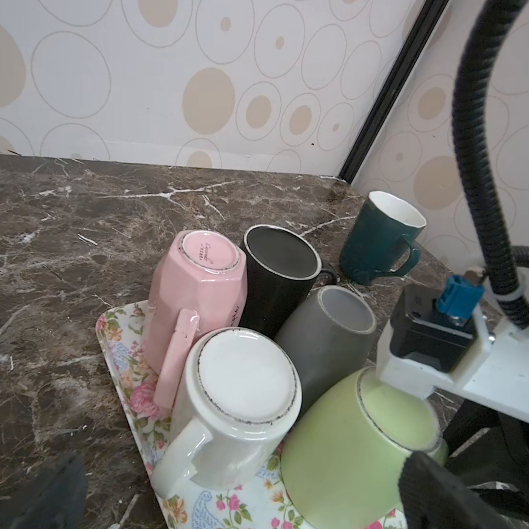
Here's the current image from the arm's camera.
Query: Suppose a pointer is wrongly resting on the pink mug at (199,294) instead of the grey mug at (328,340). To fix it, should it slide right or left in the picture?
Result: right
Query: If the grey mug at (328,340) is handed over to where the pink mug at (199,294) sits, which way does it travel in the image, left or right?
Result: left
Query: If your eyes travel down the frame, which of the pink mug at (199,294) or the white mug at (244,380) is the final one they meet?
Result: the white mug
